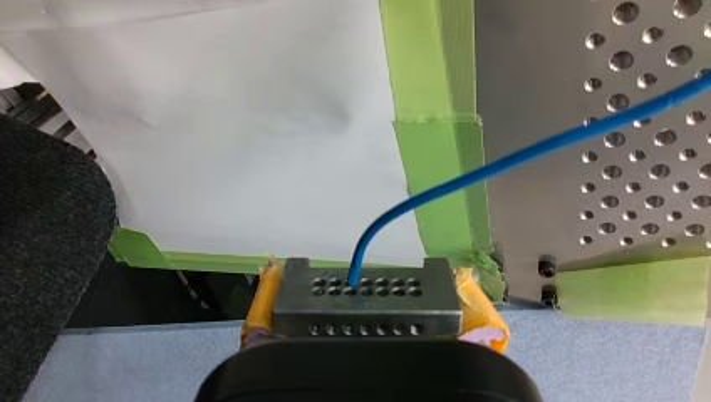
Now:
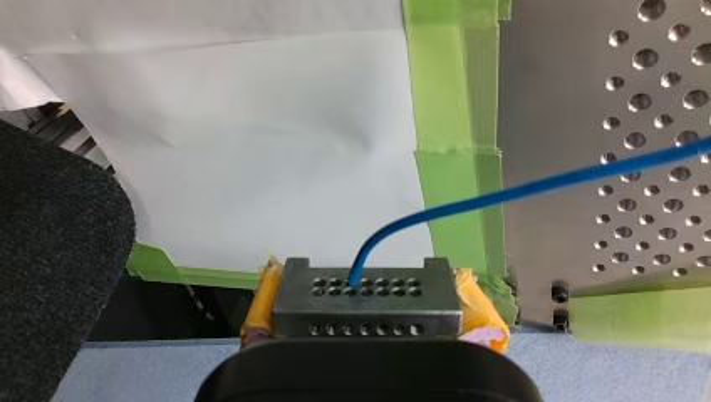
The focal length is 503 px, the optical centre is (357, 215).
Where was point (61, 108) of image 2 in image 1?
[39, 91]
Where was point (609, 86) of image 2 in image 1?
[589, 44]
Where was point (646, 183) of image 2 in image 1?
[631, 148]
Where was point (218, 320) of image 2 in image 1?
[213, 310]
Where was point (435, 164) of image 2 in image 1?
[414, 135]
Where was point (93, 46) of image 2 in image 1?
[62, 20]
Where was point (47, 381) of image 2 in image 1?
[27, 365]
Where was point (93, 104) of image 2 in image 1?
[68, 84]
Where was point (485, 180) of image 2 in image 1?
[466, 149]
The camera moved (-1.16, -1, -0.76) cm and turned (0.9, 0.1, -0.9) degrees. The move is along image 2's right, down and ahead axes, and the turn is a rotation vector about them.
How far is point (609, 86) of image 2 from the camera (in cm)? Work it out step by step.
Match in image 1: (589, 44)
Lens distortion: small
Corrected for the turn = (589, 44) rotated by (-0.9, -0.1, 0.9) degrees = (589, 57)
Disparity in y = 57 - 86 = -29 px
Pixels from centre = 57 - 215 = -158 px
Depth = (focal length × move down - pixels from centre × move ahead) / disparity = (503 × (-1) - (-158) × (-0.76)) / (-29) = (-503 - 120.08) / (-29) = -623.08 / (-29) = 21.5 cm
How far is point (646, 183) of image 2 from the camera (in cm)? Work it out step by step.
Match in image 1: (631, 148)
Lens distortion: small
Corrected for the turn = (631, 148) rotated by (-0.9, -0.1, 0.9) degrees = (630, 160)
Disparity in y = 160 - 183 = -23 px
Pixels from centre = 160 - 215 = -55 px
Depth = (focal length × move down - pixels from centre × move ahead) / disparity = (503 × (-1) - (-55) × (-0.76)) / (-23) = (-503 - 41.8) / (-23) = -544.8 / (-23) = 23.7 cm
